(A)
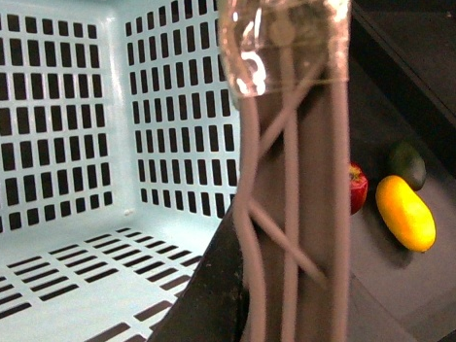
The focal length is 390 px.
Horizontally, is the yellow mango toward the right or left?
right
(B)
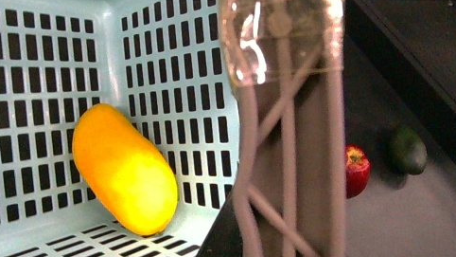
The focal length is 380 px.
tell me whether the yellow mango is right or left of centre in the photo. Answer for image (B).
left
